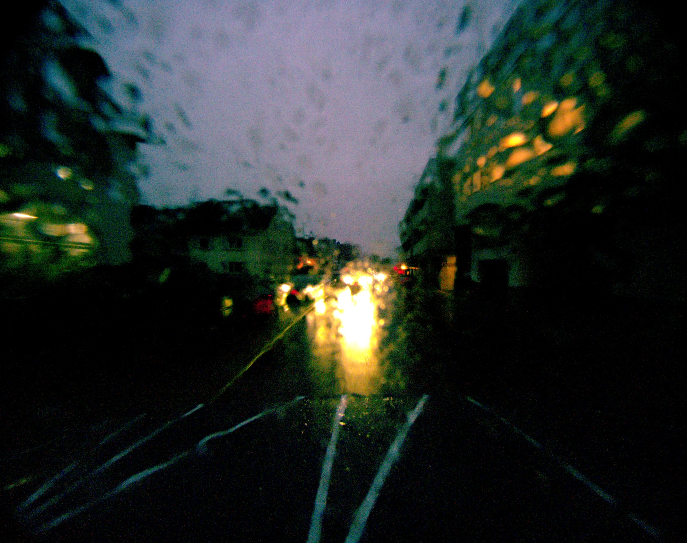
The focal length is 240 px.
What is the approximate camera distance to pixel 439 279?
22.5 metres

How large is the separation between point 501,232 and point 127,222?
16092 mm

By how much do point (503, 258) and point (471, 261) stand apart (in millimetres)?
3542

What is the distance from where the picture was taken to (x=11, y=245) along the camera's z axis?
21.2 feet

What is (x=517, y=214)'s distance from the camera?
33.3 feet

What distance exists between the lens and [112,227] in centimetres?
908

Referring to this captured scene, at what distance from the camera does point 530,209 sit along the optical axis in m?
9.44

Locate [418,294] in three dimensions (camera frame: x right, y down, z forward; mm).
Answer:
(5957, 1647, 19402)

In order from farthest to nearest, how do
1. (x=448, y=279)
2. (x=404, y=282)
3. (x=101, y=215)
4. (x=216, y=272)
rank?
(x=404, y=282)
(x=216, y=272)
(x=448, y=279)
(x=101, y=215)

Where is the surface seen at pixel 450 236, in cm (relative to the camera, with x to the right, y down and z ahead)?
(842, -298, 1928)

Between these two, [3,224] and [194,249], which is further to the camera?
[194,249]

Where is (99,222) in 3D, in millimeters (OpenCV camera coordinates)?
(-8731, -1853, 8576)

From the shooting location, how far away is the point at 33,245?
271 inches

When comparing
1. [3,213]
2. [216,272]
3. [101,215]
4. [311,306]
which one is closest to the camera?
[3,213]

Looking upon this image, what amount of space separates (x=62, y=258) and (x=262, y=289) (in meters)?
8.94

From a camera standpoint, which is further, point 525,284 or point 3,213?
point 525,284

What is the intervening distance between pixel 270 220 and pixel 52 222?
1802cm

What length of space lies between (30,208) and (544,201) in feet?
51.7

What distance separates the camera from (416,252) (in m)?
26.6

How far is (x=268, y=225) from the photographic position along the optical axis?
24.1 m

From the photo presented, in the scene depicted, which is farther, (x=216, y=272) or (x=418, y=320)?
(x=216, y=272)

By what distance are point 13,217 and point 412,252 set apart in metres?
30.6

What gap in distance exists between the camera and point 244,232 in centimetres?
2411
